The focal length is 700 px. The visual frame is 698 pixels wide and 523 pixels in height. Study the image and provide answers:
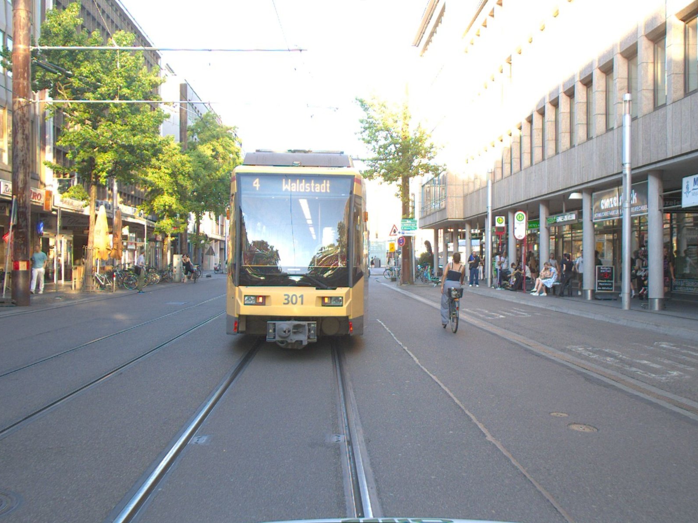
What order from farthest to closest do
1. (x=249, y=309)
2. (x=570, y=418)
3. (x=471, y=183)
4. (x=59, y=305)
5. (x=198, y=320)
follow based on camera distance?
(x=471, y=183) → (x=59, y=305) → (x=198, y=320) → (x=249, y=309) → (x=570, y=418)

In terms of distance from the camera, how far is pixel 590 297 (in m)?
24.9

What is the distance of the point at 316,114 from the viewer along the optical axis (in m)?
21.5

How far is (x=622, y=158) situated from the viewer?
21.4 metres

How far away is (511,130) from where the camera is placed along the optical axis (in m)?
34.5

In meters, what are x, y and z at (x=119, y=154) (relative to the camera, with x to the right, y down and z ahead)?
(-9.16, -4.04, 28.20)

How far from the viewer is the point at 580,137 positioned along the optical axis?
25.1 m

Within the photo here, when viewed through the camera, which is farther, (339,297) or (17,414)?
(339,297)

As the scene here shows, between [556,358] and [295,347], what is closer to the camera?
[295,347]

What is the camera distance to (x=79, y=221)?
36641 millimetres

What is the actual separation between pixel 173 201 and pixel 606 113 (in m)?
26.2

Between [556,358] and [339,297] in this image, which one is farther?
[556,358]

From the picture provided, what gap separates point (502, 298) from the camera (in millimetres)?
27981

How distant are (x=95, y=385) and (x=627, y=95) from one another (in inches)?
670

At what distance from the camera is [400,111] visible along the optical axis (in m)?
41.7

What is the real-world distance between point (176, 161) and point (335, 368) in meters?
34.5

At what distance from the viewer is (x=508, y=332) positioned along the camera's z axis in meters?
16.0

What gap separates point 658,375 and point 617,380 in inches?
27.5

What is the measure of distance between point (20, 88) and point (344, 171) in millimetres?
14086

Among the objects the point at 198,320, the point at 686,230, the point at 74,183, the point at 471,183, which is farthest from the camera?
the point at 471,183

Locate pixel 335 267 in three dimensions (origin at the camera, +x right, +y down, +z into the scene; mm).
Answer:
(-217, 87, 11095)

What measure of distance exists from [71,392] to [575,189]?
69.7 ft

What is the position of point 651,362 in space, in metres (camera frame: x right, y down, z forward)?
(4.74, 1.51, 10.98)
